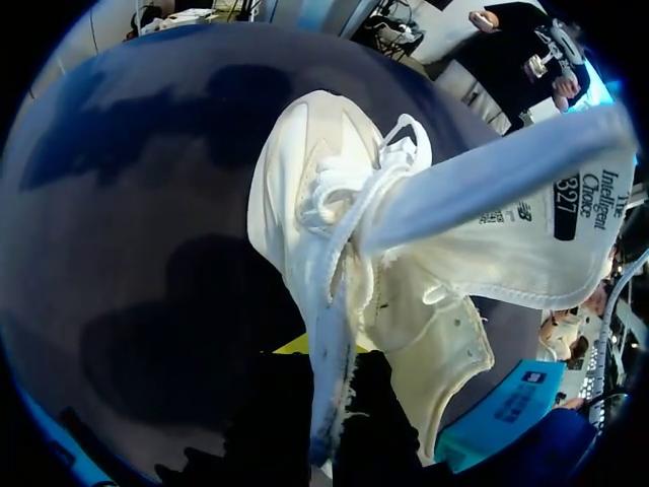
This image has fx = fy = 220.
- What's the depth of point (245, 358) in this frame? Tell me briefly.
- The depth of point (245, 358) is 5.4 inches.
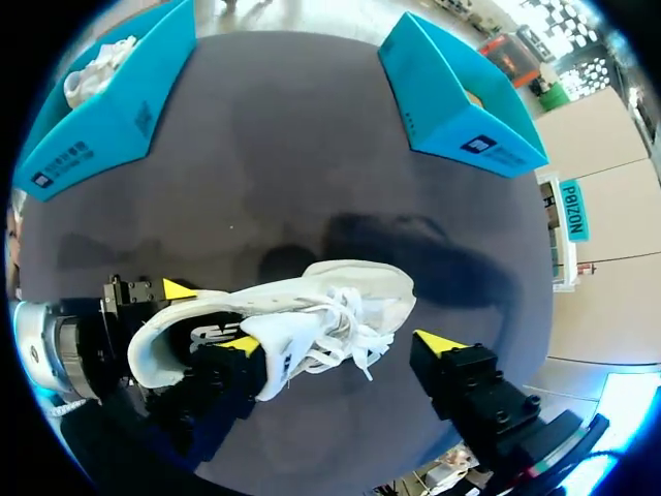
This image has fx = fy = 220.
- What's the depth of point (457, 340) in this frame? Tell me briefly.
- The depth of point (457, 340) is 12.5 inches.
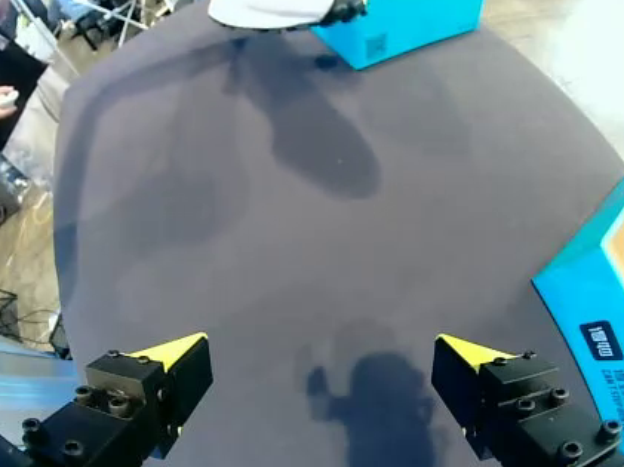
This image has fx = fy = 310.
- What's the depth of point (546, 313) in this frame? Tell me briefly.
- The depth of point (546, 313) is 11.6 inches.
